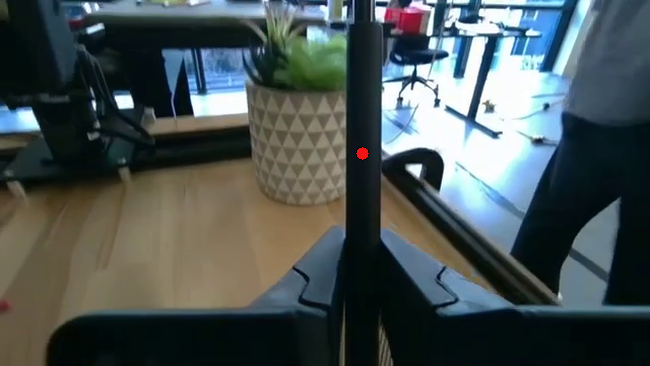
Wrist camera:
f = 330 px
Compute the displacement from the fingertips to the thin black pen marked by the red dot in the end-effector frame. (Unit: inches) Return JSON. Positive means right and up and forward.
{"right_in": -0.1, "up_in": 1.3, "forward_in": -0.4}

